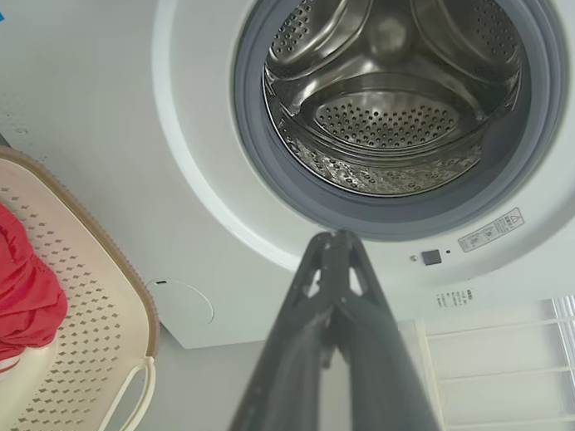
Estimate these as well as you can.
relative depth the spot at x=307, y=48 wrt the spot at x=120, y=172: 9.6 in
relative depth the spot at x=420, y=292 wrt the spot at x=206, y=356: -11.5 in
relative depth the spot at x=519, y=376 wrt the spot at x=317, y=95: 32.4 in
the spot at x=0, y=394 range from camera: 19.2 in
